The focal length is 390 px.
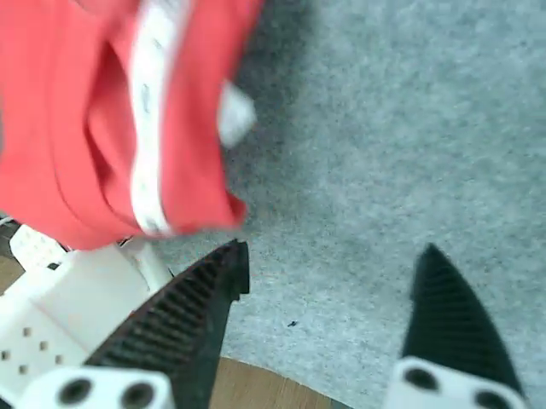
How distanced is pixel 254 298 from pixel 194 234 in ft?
0.168

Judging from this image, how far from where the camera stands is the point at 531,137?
13.4cm

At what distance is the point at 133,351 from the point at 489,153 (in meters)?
0.133

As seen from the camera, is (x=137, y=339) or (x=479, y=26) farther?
(x=479, y=26)

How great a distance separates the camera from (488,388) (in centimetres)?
7.3

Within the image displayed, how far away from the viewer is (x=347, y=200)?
0.550ft

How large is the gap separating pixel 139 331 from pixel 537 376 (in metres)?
0.203

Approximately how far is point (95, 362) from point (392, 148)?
121 millimetres

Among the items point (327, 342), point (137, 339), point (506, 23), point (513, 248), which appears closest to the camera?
point (137, 339)

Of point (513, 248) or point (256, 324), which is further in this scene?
point (256, 324)

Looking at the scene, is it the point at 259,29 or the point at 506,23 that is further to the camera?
the point at 259,29

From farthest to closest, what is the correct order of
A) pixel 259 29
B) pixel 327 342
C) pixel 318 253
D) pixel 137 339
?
1. pixel 327 342
2. pixel 318 253
3. pixel 259 29
4. pixel 137 339

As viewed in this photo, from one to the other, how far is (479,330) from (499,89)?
0.269ft

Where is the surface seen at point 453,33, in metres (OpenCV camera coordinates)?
(0.059, -0.053, 0.124)

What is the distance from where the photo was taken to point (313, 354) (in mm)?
236

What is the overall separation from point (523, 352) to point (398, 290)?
67mm

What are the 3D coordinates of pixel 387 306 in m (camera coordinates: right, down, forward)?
(0.060, 0.054, 0.197)

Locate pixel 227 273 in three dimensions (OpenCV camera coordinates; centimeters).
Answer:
(-1.2, 2.2, 11.6)

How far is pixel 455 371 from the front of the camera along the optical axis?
7.8cm

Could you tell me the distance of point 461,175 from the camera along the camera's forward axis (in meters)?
0.148

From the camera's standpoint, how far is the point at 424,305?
0.325 feet

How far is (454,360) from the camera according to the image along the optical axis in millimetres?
82

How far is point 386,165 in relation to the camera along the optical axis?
15.5 centimetres
